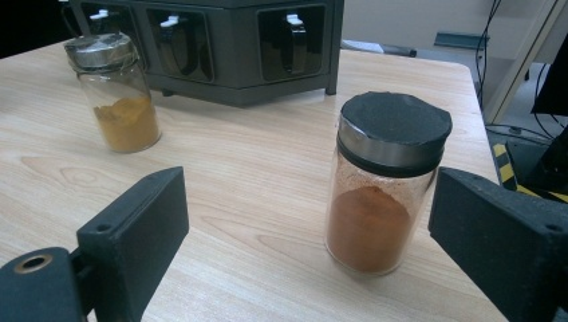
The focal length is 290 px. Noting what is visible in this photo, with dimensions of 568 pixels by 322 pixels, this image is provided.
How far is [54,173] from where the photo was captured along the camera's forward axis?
1.022 feet

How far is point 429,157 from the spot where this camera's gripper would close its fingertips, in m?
0.080

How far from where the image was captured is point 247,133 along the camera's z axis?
0.377 meters

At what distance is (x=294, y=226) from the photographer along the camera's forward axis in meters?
0.254

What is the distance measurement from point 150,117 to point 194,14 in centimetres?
13.7

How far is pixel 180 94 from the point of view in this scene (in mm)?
470

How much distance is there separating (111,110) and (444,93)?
0.470 m

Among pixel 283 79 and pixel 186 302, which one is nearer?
pixel 186 302

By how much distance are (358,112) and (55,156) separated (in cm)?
35.4

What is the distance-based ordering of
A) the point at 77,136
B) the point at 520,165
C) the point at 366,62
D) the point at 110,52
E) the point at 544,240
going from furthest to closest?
1. the point at 520,165
2. the point at 366,62
3. the point at 77,136
4. the point at 110,52
5. the point at 544,240

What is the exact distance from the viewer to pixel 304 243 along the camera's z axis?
9.42 inches

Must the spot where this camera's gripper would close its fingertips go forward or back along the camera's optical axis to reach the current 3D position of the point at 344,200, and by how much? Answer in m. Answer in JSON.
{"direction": "forward", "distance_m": 0.073}

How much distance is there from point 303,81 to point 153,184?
37.0cm

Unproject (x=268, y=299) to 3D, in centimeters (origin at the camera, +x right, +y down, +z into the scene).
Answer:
(-1.0, 9.6, 20.2)

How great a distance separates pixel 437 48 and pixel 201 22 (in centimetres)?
147.9

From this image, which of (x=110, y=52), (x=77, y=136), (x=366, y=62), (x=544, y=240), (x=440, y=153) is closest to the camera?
(x=544, y=240)

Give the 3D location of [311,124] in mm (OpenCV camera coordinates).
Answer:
(38, -50, 394)

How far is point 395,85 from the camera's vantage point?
0.489m

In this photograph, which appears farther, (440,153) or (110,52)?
(110,52)

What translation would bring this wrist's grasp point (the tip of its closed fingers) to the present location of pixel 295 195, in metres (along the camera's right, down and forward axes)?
(0.003, 0.026, 0.172)

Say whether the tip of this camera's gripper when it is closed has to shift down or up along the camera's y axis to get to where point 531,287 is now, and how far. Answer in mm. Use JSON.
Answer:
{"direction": "down", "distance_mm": 21}

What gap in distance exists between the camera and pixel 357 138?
15.9cm

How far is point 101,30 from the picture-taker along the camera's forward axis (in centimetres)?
40.4

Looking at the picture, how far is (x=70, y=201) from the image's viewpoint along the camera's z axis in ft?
0.913

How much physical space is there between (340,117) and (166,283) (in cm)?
17.0

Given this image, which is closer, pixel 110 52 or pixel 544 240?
pixel 544 240

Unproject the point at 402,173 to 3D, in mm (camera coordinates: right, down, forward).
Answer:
(64, 7, 158)
